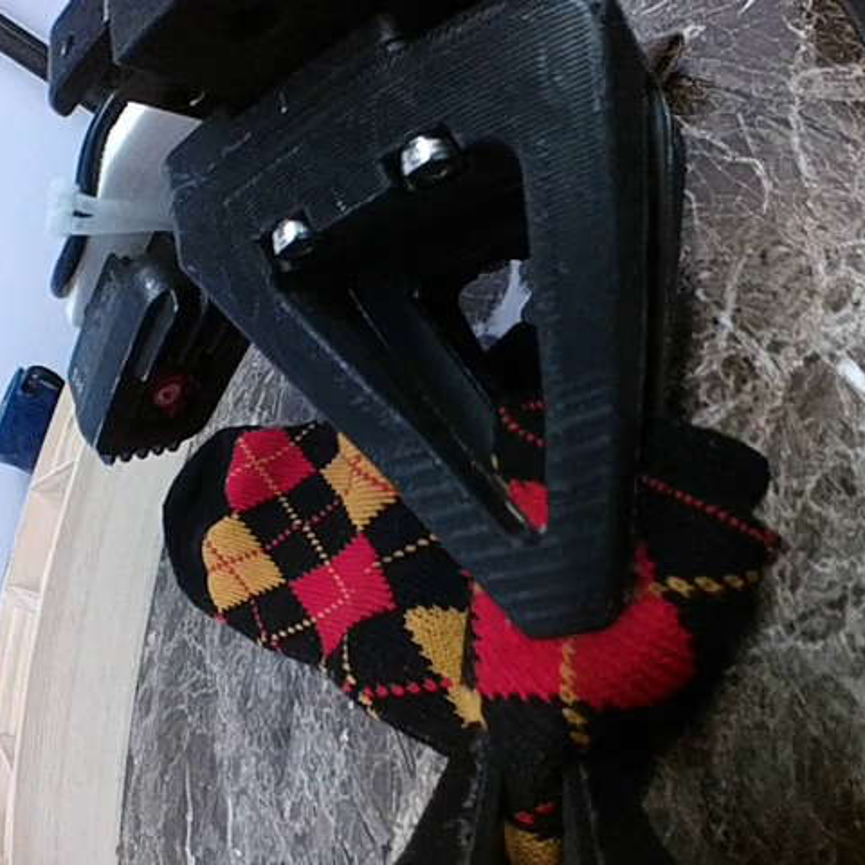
- Along the gripper's pointing direction, how far is the fingertip plane from the argyle sock?
- 3.0 inches.
- Operator check: the argyle sock left or right of TCP?
- Left.
